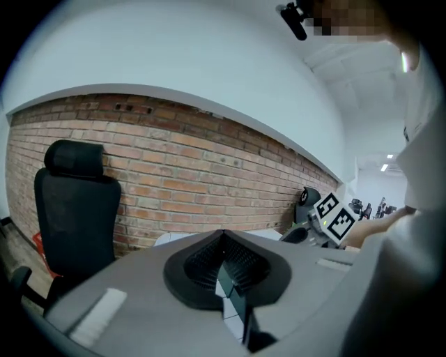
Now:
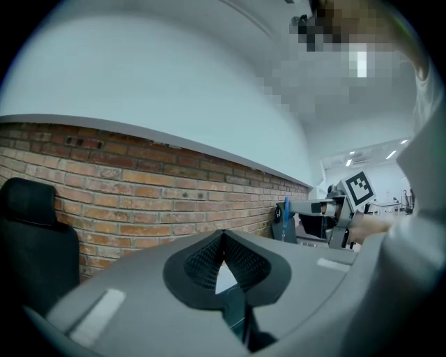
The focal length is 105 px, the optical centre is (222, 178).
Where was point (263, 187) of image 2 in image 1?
[294, 168]
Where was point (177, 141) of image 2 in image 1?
[219, 109]
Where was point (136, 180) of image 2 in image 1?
[183, 142]
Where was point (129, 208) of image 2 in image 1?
[174, 165]
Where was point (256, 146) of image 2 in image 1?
[292, 124]
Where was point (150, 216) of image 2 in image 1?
[191, 174]
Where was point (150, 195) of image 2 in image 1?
[193, 156]
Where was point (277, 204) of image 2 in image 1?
[305, 188]
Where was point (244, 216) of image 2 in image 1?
[272, 191]
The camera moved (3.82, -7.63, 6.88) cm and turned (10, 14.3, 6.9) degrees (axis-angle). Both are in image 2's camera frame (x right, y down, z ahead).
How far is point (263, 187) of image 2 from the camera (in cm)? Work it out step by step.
In image 1: (294, 168)
Lens distortion: too large to triangulate
Estimated depth: about 90.7 cm
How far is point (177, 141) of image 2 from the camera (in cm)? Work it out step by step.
In image 1: (219, 109)
Lens distortion: too large to triangulate
Estimated depth: about 42.3 cm
